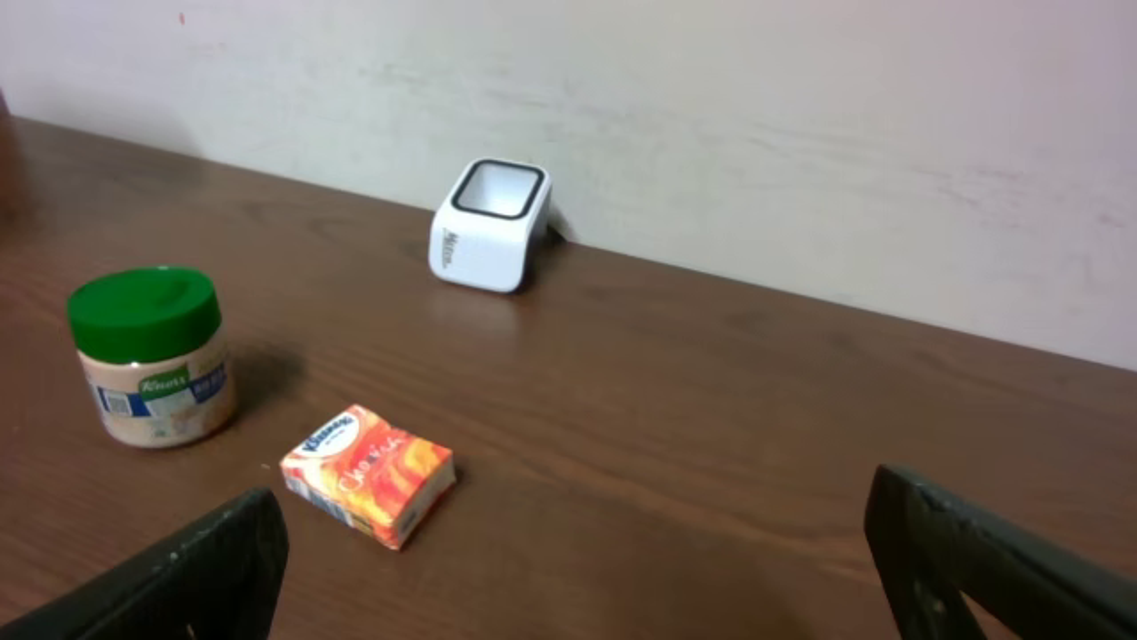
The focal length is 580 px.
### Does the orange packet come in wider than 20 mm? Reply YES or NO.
YES.

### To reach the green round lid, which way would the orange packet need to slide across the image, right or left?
Left.

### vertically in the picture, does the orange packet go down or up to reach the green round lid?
Up.

